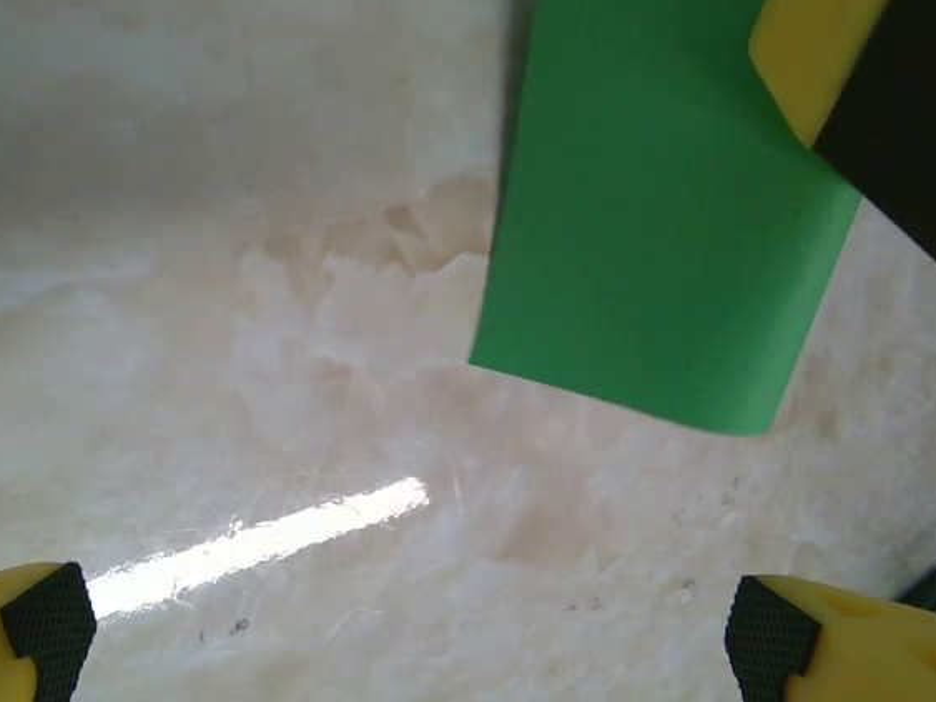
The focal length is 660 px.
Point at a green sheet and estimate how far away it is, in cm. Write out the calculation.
Position in the image: (672, 232)
Endpoints: (514, 150), (853, 212)
Apparent size = √((853 - 514)² + (212 - 150)²) = 345 px
Actual size ≈ 9.0 cm
Distance = focal length × actual size / apparent size = 660 × 9.0 / 345 = 17.2 cm
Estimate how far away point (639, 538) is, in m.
0.273
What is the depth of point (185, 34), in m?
0.148
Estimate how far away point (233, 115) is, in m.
0.157
